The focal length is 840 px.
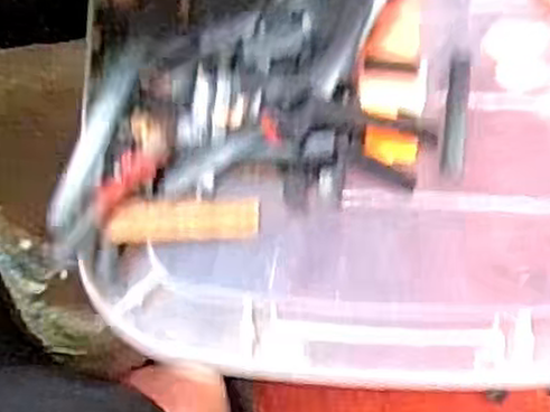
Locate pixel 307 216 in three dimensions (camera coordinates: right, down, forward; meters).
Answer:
(0.012, 0.004, 0.324)

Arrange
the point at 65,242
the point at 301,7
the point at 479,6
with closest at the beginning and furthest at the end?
the point at 65,242
the point at 301,7
the point at 479,6

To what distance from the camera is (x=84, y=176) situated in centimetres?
29.7

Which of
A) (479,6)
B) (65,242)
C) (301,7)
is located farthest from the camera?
(479,6)

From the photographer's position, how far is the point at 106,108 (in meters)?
0.308

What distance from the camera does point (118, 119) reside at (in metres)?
0.306

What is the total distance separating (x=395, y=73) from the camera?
13.36 inches

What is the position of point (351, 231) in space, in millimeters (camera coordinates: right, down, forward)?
(29, 10, 327)

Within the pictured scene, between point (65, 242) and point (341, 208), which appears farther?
point (341, 208)

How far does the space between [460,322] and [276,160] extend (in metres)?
0.095

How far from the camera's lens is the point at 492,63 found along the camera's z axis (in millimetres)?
354

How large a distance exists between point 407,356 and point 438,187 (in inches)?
2.65

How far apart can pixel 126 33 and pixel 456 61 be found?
0.132 meters

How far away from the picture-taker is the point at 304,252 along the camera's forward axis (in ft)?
1.059

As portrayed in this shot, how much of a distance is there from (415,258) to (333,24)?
0.312 feet

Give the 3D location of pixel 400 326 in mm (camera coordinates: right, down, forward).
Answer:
(47, 46, 326)

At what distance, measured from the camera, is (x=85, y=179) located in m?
0.297

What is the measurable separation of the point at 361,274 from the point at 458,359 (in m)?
0.048

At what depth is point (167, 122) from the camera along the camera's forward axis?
31.5 cm

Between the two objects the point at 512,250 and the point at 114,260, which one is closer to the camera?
the point at 114,260

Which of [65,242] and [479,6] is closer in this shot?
[65,242]

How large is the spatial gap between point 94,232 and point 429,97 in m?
0.141

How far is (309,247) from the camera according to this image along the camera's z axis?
0.323 metres
